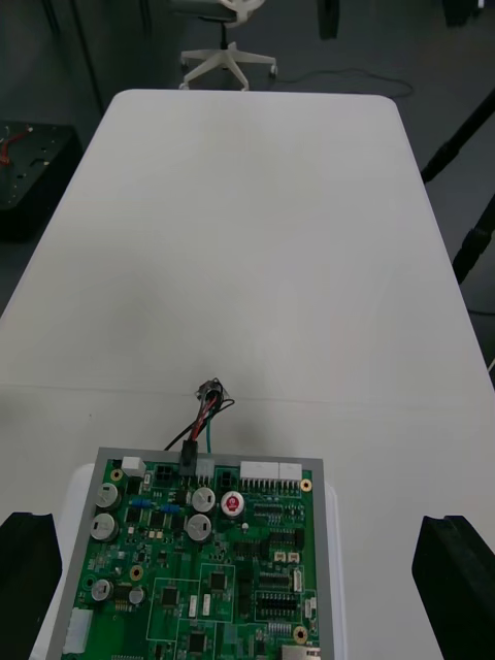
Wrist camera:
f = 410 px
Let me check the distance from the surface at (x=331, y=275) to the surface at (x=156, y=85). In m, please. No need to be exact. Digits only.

2.6

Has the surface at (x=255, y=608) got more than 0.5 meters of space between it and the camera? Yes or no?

no

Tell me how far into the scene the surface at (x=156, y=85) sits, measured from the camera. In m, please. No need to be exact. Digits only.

2.6

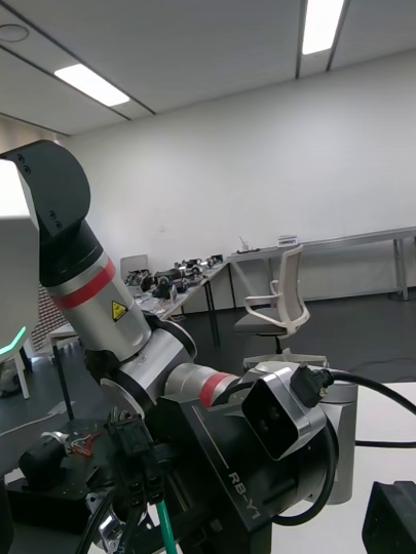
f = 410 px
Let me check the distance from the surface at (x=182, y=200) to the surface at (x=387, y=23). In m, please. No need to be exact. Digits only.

2.8

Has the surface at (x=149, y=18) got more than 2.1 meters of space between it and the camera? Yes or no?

yes

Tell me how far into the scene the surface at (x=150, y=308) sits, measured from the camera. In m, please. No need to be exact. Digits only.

2.8

